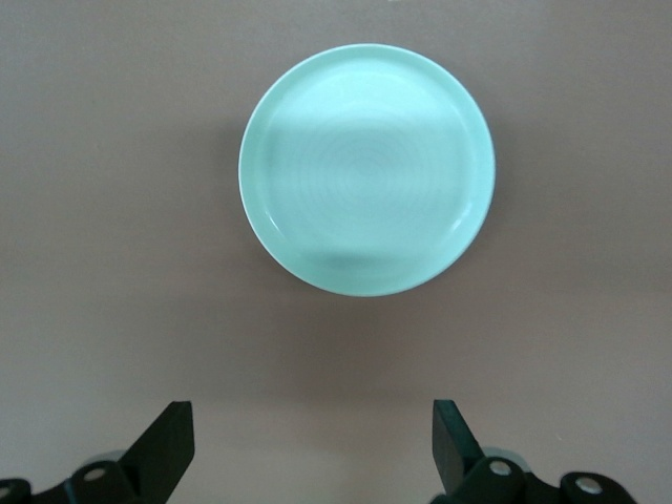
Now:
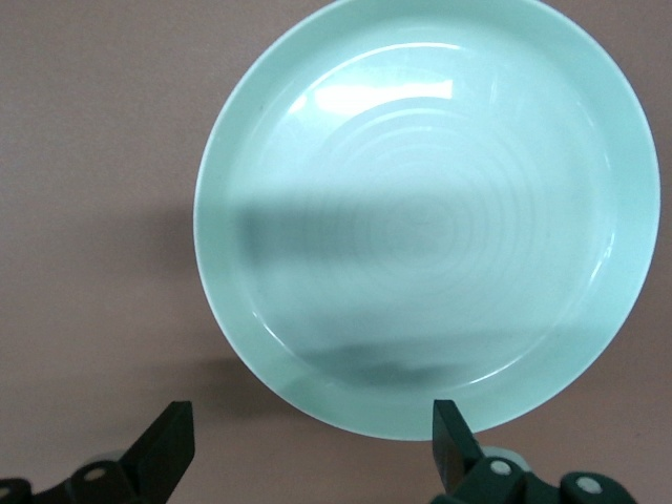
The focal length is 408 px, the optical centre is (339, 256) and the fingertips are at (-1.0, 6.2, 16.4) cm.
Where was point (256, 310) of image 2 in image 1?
[266, 207]
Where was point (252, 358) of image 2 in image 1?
[264, 239]
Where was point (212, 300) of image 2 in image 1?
[243, 196]
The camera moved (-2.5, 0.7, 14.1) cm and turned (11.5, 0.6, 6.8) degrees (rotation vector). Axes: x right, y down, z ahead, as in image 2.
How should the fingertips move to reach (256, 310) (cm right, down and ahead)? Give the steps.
Match in image 1: (266, 207)
Lens distortion: small, but there's too little parallax to triangulate reliably
Depth: about 18.7 cm
Right of the camera = (x - centre x) * depth / focal length = (256 - 339) * 18.7 / 408 = -3.8 cm
Down from the camera = (y - centre y) * depth / focal length = (310 - 256) * 18.7 / 408 = 2.5 cm
Offset = (right, down, depth) - fingertips = (-3.8, 2.5, 18.7) - (-1.0, 6.2, 16.4) = (-2.8, -3.7, 2.3) cm
Would the fingertips close on that exact spot? no
